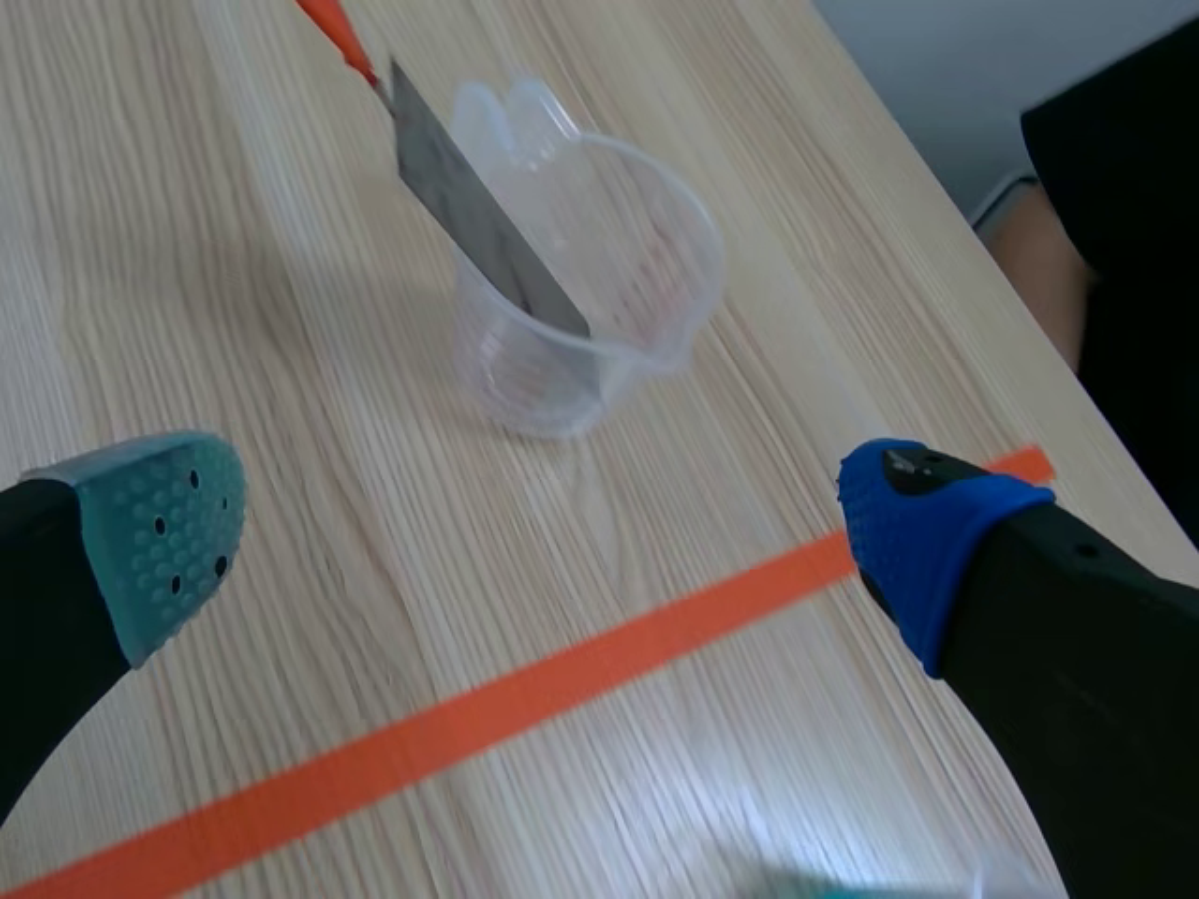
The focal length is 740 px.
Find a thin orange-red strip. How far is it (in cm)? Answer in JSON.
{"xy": [180, 853], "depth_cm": 20.7}
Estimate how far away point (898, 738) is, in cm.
29.3
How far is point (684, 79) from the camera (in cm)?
42.9
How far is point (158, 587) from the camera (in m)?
0.091
